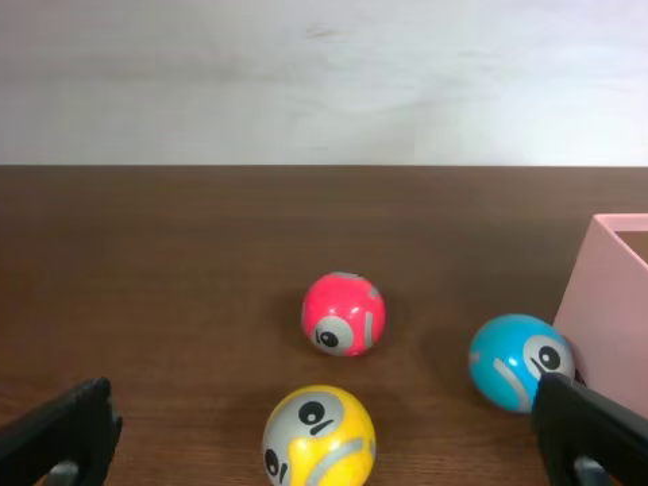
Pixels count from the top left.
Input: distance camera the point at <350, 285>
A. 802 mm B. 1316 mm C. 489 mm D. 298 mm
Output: D.
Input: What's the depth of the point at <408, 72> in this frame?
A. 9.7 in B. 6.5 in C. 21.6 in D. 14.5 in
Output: C.
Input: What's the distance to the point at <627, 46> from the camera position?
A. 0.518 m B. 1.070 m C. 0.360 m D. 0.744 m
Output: A.
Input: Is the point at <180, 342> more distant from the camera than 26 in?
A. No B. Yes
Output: A.
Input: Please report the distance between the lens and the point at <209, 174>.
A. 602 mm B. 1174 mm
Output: A.
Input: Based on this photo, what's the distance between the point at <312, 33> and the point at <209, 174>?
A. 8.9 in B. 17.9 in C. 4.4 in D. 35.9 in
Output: A.
